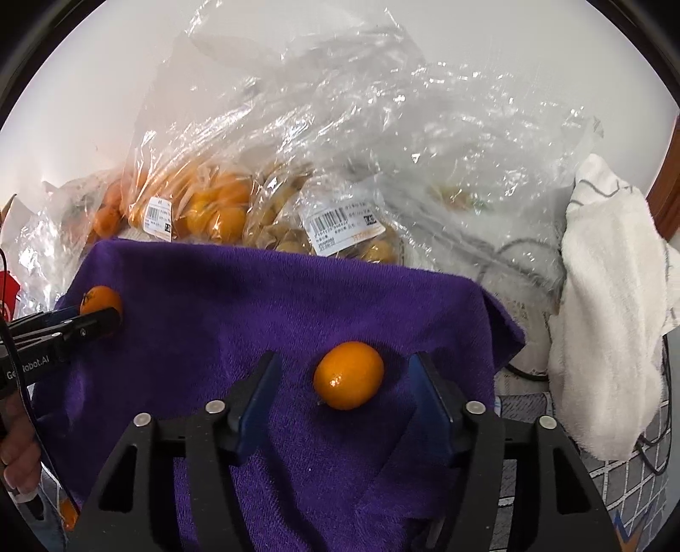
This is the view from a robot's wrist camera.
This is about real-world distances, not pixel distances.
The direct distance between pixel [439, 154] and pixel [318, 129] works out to 0.10 m.
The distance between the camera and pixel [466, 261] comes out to 0.18 m.
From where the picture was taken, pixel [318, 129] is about 0.18 m away.
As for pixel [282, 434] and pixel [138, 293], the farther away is pixel [138, 293].
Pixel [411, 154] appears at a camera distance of 0.17 m.
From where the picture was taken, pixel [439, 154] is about 0.17 m away.
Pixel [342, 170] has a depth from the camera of 0.17 m.
